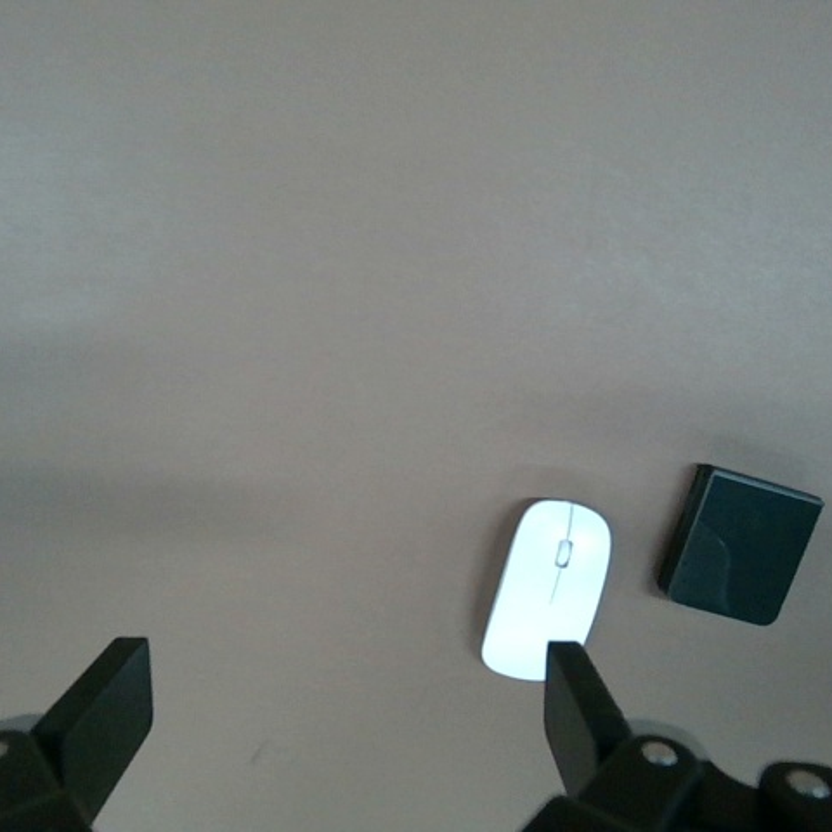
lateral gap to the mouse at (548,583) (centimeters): right 10
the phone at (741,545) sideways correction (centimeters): right 21
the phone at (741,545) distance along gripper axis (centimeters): 22
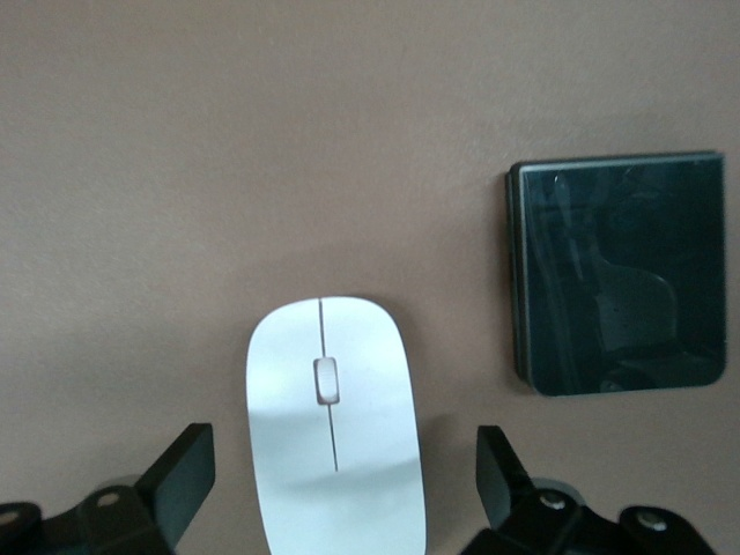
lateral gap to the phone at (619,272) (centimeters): right 10
